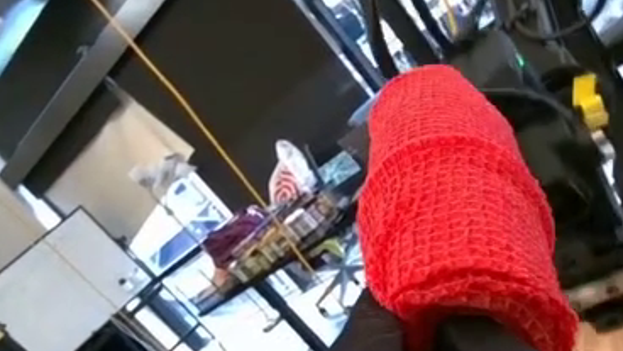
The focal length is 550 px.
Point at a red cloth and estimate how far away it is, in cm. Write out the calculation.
Location: (456, 212)
Edge pixels: (377, 299), (554, 268)
Apparent size = sqrt((554 - 377)^2 + (299 - 268)^2) = 180 px
Real size: about 3.2 cm
Depth = focal length * real size / apparent size = 550 * 3.2 / 180 = 9.8 cm
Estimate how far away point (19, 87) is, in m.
3.935
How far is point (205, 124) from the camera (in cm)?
371.3
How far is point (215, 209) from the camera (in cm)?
400.0
